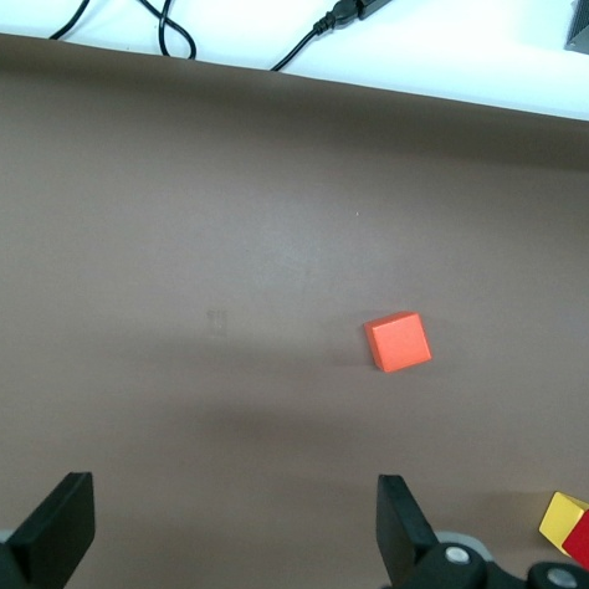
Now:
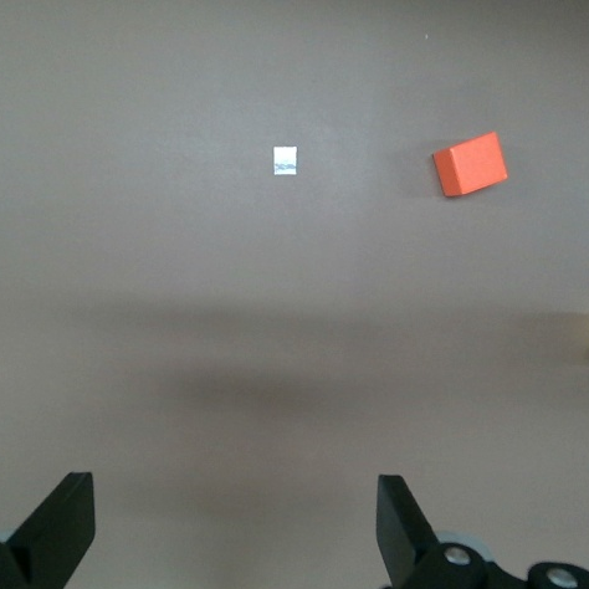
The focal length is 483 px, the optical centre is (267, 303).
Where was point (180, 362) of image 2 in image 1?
[103, 516]
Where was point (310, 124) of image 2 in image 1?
[243, 290]
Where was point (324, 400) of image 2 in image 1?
[249, 568]
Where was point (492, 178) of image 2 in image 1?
[418, 357]
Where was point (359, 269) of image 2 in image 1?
[289, 433]
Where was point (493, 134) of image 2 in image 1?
[417, 315]
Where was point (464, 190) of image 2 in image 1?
[393, 365]
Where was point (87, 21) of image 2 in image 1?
[39, 188]
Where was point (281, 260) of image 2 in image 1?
[210, 420]
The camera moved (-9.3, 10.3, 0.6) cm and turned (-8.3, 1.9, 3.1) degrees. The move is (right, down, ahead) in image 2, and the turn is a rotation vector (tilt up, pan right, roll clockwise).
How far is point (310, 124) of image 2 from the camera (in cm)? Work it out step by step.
Match in image 1: (243, 290)
Lens distortion: small
With the camera's turn undone = (243, 290) rotated by (8.3, -1.9, -3.1) degrees = (224, 221)
Parallax in y = 221 - 124 = 97 px
Pixels from centre = 221 - 303 = -82 px
Depth = (focal length × move down - pixels from centre × move ahead) / parallax = (483 × 10.3 - (-82) × 0.6) / 97 = (4974.9 - (-49.2)) / 97 = 5024.1 / 97 = 51.8 cm
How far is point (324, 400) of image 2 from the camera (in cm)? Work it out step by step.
Match in image 1: (249, 568)
Lens distortion: small
With the camera's turn undone = (249, 568) rotated by (8.3, -1.9, -3.1) degrees = (246, 484)
Parallax in y = 484 - 400 = 84 px
Pixels from centre = 484 - 303 = 181 px
Depth = (focal length × move down - pixels from centre × move ahead) / parallax = (483 × 10.3 - 181 × 0.6) / 84 = (4974.9 - 108.6) / 84 = 4866.3 / 84 = 57.9 cm
